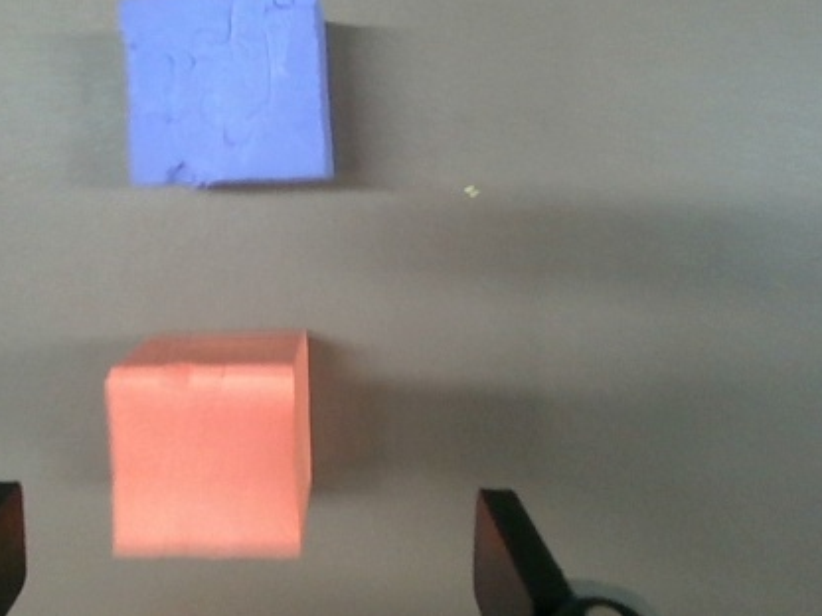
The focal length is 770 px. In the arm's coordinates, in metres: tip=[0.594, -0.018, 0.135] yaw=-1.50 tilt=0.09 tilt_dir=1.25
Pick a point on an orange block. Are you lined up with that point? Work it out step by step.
Orange block: at (206, 409)
Spot straight below the gripper: (286, 424)
Error right in the picture ~ -0.026 m
Error up in the picture ~ 0.005 m
Picture right, in the arm's axes = (cos(yaw), sin(yaw)) = (cos(-1.50), sin(-1.50)) = (0.071, -0.997)
Picture up, in the arm's axes = (-sin(yaw), cos(yaw)) = (0.997, 0.071)
Move = error right * picture right + error up * picture up = -0.026 * (0.071, -0.997) + 0.005 * (0.997, 0.071) = (0.003, 0.026) m
Target = tip + move = (0.594, -0.018) + (0.003, 0.026) = (0.597, 0.008) m
Distance to move = sqrt(0.003**2 + 0.026**2) = 0.026 m
Lined up (within 0.02 m)? 0.026 >= 0.02, so no
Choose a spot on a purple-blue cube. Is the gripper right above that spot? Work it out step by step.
Purple-blue cube: at (224, 64)
Spot straight below the gripper: (286, 424)
Error right in the picture ~ -0.016 m
Error up in the picture ~ 0.112 m
Picture right, in the arm's axes = (cos(yaw), sin(yaw)) = (cos(-1.50), sin(-1.50)) = (0.071, -0.997)
Picture up, in the arm's axes = (-sin(yaw), cos(yaw)) = (0.997, 0.071)
Move = error right * picture right + error up * picture up = -0.016 * (0.071, -0.997) + 0.112 * (0.997, 0.071) = (0.111, 0.024) m
Target = tip + move = (0.594, -0.018) + (0.111, 0.024) = (0.705, 0.006) m
Distance to move = sqrt(0.111**2 + 0.024**2) = 0.114 m
Lined up (within 0.02 m)? 0.114 >= 0.02, so no
